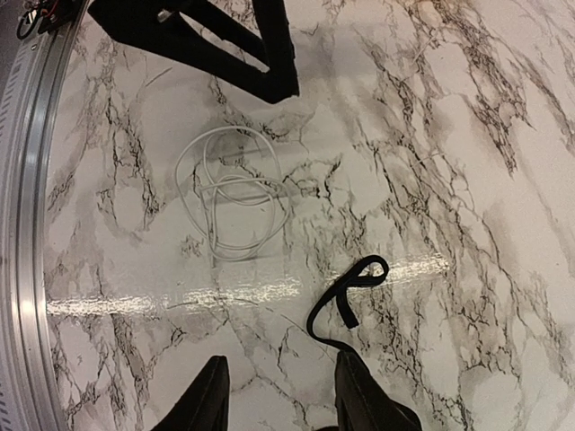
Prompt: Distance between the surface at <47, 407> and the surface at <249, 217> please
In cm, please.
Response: approx. 25.4 cm

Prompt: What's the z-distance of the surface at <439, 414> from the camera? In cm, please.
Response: approx. 15.6 cm

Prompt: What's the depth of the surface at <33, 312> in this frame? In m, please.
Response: approx. 0.202 m

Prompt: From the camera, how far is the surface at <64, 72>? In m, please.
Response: approx. 0.257 m

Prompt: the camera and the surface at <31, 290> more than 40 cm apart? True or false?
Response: false

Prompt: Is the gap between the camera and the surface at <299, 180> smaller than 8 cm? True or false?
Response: false

